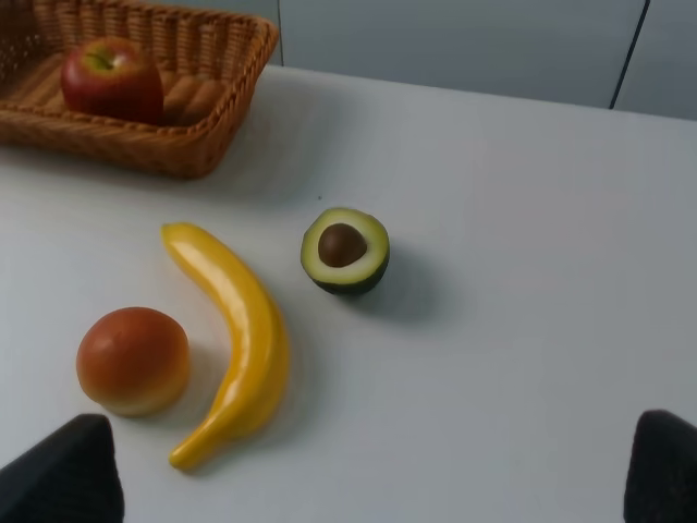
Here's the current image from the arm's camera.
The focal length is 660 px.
basket pixel ... (163, 153)
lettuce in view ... No.
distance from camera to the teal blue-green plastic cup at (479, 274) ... Not in frame.
can position in the image ... Not visible.
